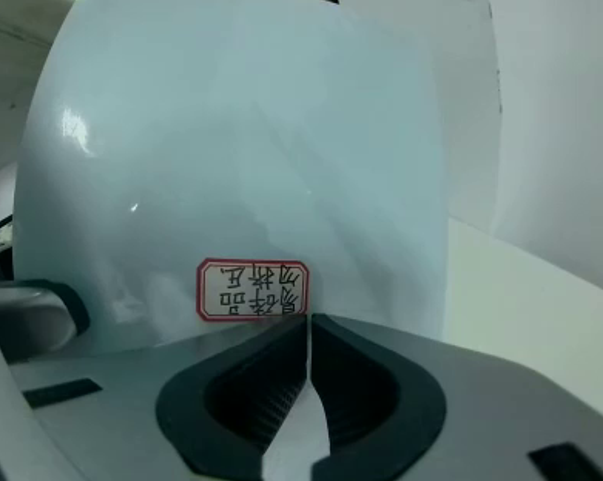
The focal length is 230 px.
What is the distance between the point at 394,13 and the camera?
0.973 feet

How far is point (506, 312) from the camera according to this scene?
0.236 m

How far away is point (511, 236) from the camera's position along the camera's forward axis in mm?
325

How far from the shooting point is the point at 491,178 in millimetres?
301

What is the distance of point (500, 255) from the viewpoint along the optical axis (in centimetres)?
30.8

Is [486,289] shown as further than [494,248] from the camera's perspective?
No

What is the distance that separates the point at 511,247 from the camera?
310mm

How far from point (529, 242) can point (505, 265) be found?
0.098 meters

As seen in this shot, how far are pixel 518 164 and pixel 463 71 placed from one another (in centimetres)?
17.8

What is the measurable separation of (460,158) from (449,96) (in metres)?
0.111

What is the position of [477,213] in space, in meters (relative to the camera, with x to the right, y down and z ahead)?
(0.320, -0.039, 0.358)

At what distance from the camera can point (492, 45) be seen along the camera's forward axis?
188 mm

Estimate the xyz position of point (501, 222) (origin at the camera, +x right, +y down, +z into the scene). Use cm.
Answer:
(34.5, -1.8, 32.3)

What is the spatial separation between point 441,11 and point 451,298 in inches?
17.43

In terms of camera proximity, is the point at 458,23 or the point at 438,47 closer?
the point at 458,23

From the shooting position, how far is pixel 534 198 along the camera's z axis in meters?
0.299

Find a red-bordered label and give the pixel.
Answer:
(253, 289)
